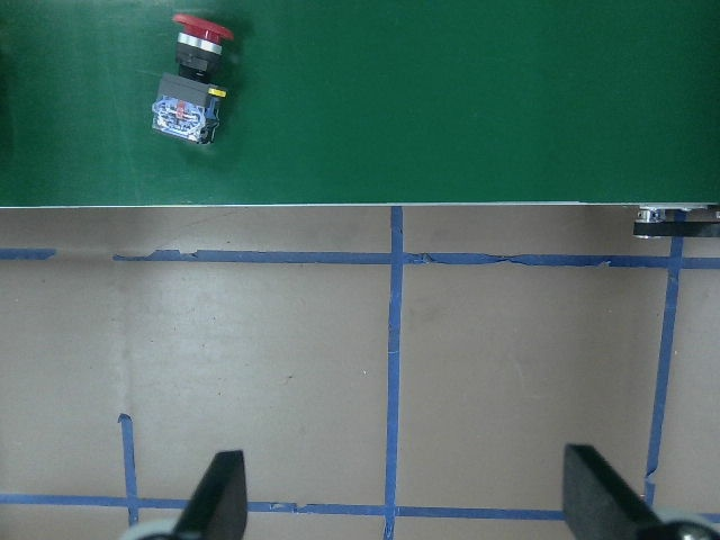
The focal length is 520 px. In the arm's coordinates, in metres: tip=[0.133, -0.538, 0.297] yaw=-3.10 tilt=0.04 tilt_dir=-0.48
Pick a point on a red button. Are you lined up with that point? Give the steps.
Red button: pixel (192, 79)
Going straight down, the gripper lands at: (388, 303)
Gap right in the picture ≈ -0.132 m
Gap up in the picture ≈ 0.174 m
Picture right, in the arm's axes = (cos(yaw), sin(yaw)) = (cos(-3.10), sin(-3.10)) = (-0.999, -0.042)
Picture up, in the arm's axes = (-sin(yaw), cos(yaw)) = (0.042, -0.999)
Move = gap right * picture right + gap up * picture up = -0.132 * (-0.999, -0.042) + 0.174 * (0.042, -0.999) = (0.139, -0.168) m
Target = tip + move = (0.133, -0.538) + (0.139, -0.168) = (0.272, -0.706) m
Length of the move = sqrt(0.139^2 + (-0.168)^2) = 0.218 m
Lined up (within 0.02 m)? 0.218 >= 0.02, so no
